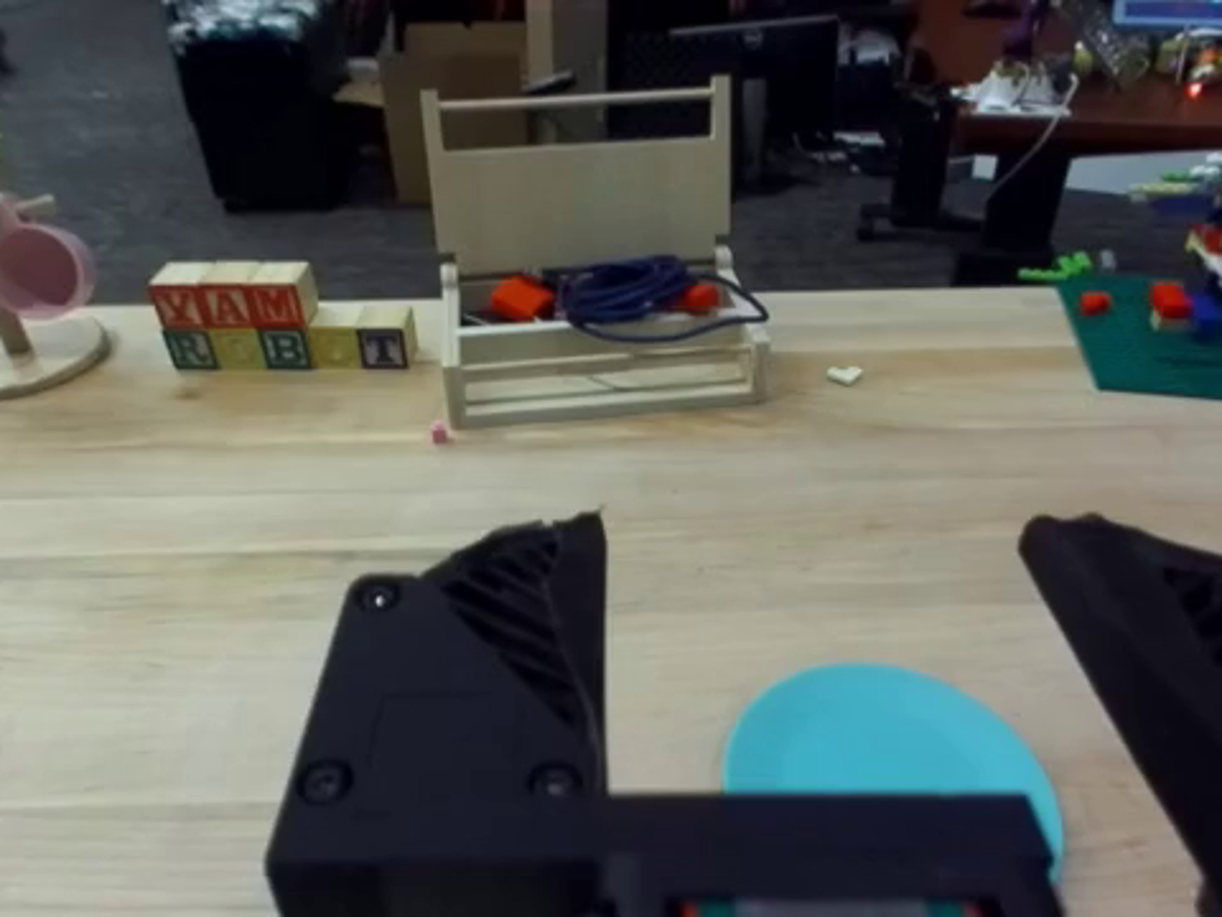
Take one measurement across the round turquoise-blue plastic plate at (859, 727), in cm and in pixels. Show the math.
Real size ≈ 11.0 cm
Edges: (744, 711), (1051, 792)
Size in the image = sqrt((1051 - 744)^2 + (792 - 711)^2) = 318 px
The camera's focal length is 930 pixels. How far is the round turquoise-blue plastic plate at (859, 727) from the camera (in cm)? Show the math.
Depth = focal length * real size / size in the image = 930 * 11.0 / 318 = 32.2 cm
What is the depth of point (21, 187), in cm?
342.9
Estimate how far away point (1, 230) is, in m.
0.545
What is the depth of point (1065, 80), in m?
1.350
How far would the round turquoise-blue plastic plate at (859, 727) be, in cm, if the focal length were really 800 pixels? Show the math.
Depth = focal length * real size / size in the image = 800 * 11.0 / 318 = 27.7 cm
